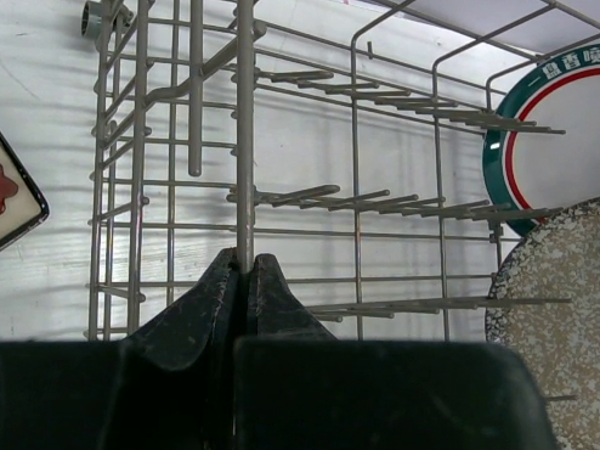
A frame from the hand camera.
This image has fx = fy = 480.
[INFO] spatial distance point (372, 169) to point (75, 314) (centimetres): 30.2
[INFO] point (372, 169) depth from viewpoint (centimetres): 48.1
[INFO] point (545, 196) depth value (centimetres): 47.4
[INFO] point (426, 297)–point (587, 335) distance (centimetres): 14.2
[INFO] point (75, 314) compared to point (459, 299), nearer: point (75, 314)
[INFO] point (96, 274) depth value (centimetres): 32.0
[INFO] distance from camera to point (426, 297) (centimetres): 50.6
